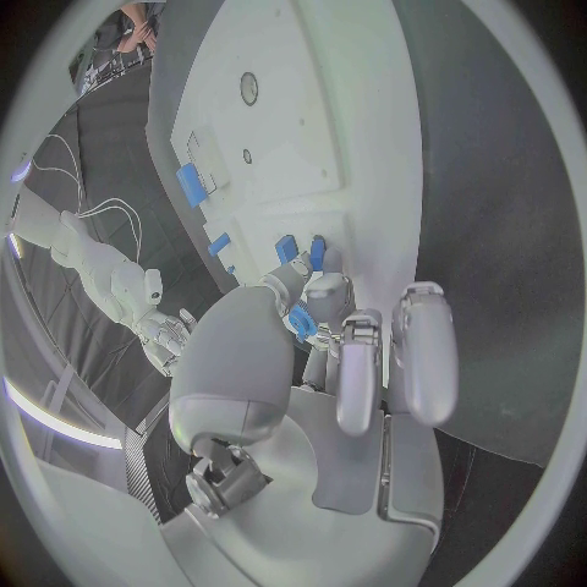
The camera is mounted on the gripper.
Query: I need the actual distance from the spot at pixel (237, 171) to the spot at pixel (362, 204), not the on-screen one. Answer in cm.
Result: 13.9 cm
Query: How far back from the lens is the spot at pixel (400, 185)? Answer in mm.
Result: 78 mm
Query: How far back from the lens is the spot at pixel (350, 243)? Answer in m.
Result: 0.125 m
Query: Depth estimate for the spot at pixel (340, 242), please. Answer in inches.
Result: 4.9 in
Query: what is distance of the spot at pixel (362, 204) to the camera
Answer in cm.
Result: 10.2 cm
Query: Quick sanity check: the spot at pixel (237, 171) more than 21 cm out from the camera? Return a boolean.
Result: false
